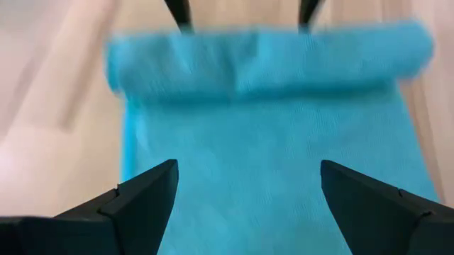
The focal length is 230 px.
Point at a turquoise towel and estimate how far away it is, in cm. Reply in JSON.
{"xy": [259, 102], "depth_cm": 16.2}
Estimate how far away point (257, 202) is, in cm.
14.3
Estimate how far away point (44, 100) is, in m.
0.16
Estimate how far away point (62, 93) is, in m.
0.16
